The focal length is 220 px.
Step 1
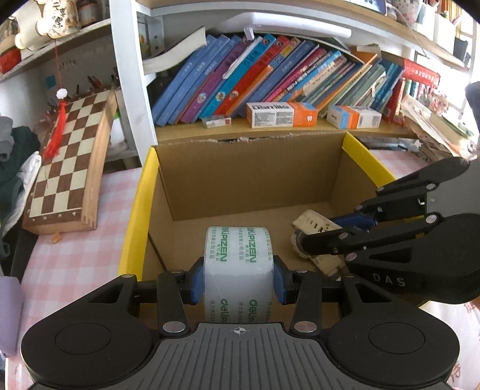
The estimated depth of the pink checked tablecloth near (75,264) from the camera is 242mm.
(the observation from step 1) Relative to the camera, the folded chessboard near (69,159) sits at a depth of 281mm.
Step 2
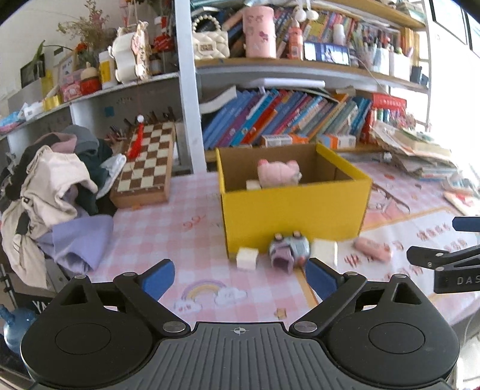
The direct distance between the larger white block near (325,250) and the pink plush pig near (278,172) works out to 178mm.
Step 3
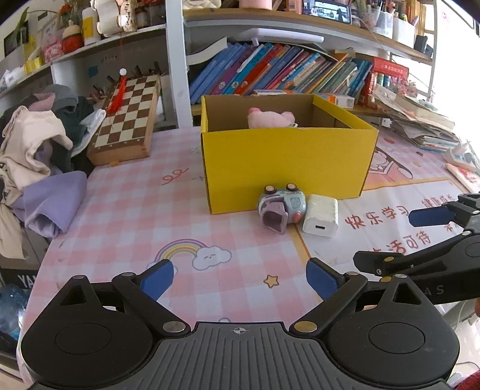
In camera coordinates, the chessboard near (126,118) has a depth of 439mm.
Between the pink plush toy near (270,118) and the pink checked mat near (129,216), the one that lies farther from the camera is the pink plush toy.
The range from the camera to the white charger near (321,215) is 265mm.
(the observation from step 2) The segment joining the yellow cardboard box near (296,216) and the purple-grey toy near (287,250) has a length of 51mm.
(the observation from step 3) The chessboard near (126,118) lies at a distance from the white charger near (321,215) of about 455mm.
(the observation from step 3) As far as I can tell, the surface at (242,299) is 211mm from the camera.
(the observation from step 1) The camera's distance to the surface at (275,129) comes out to 430mm.
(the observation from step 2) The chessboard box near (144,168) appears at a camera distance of 520mm.
